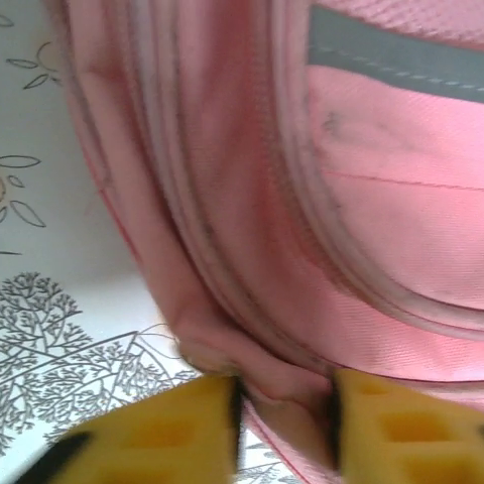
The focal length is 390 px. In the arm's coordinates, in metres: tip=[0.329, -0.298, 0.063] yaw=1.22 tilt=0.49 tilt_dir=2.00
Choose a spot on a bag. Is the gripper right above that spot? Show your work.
Bag: at (353, 184)
Going straight down, the gripper lands at: (287, 386)
Error right in the picture ≈ 0.024 m
Error up in the picture ≈ 0.048 m
Picture right, in the arm's axes = (cos(yaw), sin(yaw)) = (cos(1.22), sin(1.22)) = (0.344, 0.939)
Picture up, in the arm's axes = (-sin(yaw), cos(yaw)) = (-0.939, 0.344)
Move = error right × picture right + error up × picture up = 0.024 × (0.344, 0.939) + 0.048 × (-0.939, 0.344) = (-0.037, 0.039) m
Goal = tip + move = (0.329, -0.298) + (-0.037, 0.039) = (0.292, -0.259) m
Length of the move = √((-0.037)² + 0.039²) = 0.054 m
Lined up (within 0.02 m)? 0.054 ≥ 0.02, so no
